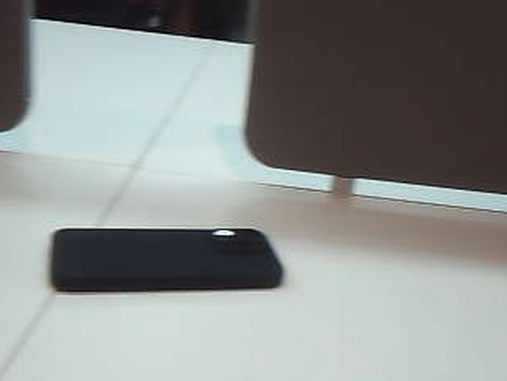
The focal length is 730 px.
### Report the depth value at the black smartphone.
The camera is 50 centimetres from the black smartphone.

